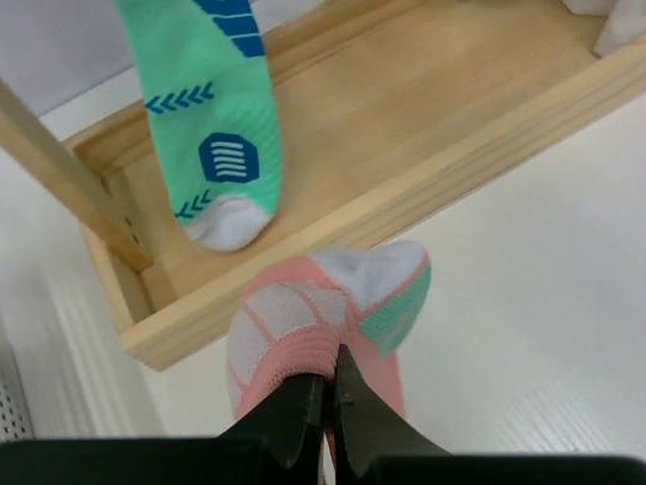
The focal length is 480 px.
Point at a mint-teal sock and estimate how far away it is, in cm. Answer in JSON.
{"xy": [198, 49], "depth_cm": 30.5}
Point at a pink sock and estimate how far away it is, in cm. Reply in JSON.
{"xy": [312, 303], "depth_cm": 14.2}
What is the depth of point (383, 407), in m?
0.096
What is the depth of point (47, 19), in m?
0.504
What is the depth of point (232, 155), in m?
0.372
